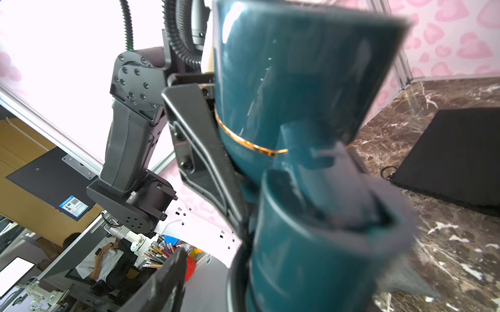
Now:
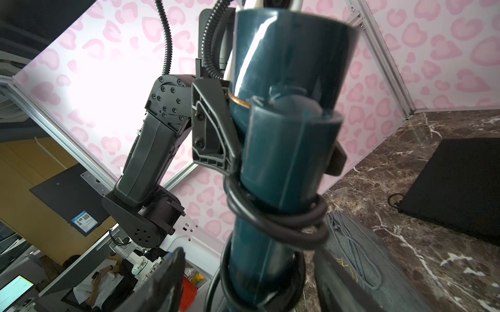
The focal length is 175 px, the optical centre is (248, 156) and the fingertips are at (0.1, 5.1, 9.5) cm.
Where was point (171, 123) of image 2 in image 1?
[143, 111]
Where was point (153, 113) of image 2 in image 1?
[120, 99]
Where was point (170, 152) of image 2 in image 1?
[149, 141]
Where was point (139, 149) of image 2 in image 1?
[115, 139]
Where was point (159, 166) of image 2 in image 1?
[140, 156]
